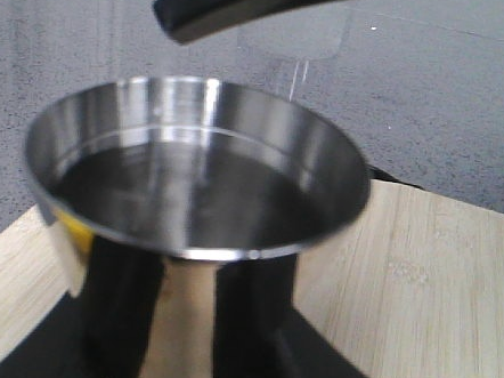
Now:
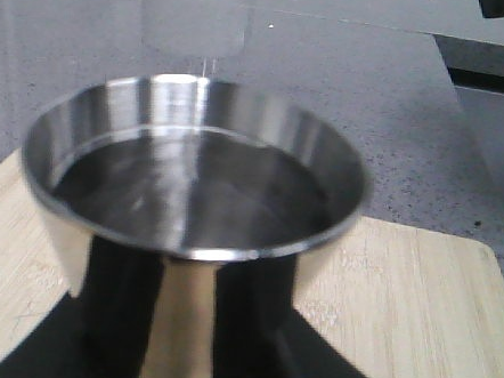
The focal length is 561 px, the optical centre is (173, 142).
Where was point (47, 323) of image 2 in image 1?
on the gripper
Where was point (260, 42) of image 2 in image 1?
[361, 42]
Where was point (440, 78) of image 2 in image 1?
out of view
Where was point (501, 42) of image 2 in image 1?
out of view
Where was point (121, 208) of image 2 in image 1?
moved
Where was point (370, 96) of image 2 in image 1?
[470, 100]
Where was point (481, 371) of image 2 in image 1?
out of view
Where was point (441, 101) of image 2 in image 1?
out of view
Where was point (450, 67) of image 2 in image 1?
out of view
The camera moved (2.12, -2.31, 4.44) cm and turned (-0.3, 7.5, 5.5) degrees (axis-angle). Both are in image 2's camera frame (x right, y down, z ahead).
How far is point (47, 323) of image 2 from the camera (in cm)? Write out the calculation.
In image 1: it moves with the camera, so can't triangulate
Estimated depth ~ 8.6 cm
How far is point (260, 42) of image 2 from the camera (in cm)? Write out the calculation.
In image 1: (361, 42)
Lens distortion: small
Corrected for the turn = (361, 42) rotated by (0.3, -7.5, -5.5) degrees = (272, 29)
Parallax in y = 29 - 42 = -13 px
Pixels from centre = 29 - 142 = -113 px
Depth = (focal length * move down - pixels from centre * move ahead) / parallax = (561 * (-2.31) - (-113) * 4.44) / (-13) = (-1295.91 - (-501.72)) / (-13) = -794.19 / (-13) = 61.1 cm
